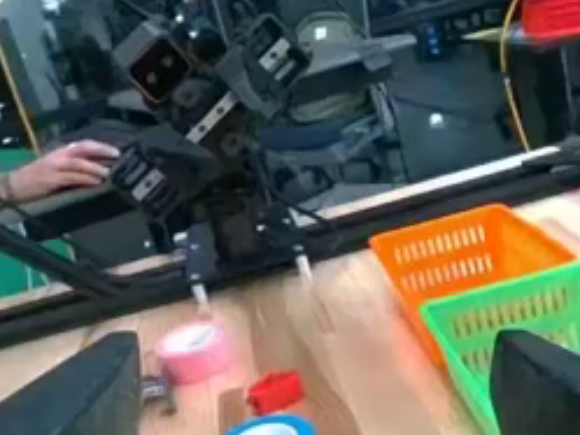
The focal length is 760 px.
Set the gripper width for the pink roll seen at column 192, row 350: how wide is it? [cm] 5.2 cm.
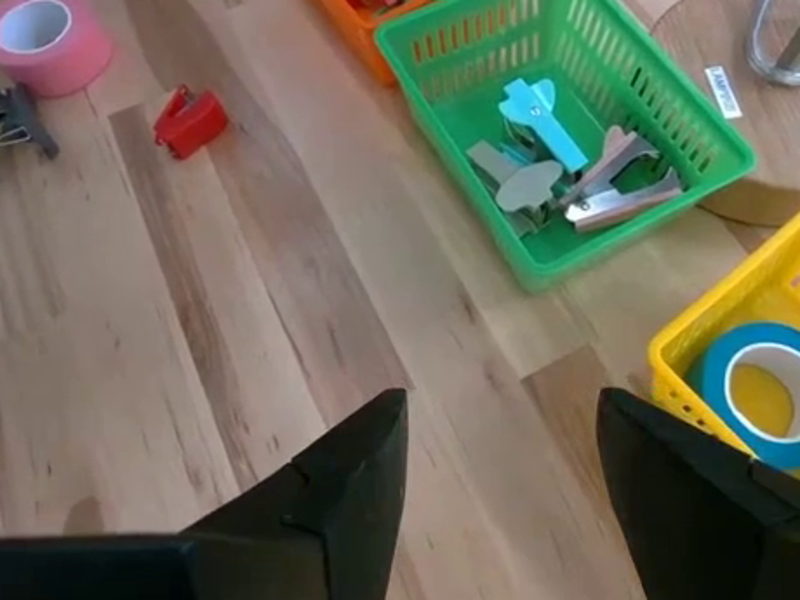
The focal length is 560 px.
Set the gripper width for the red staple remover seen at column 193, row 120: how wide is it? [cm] 3.8 cm.
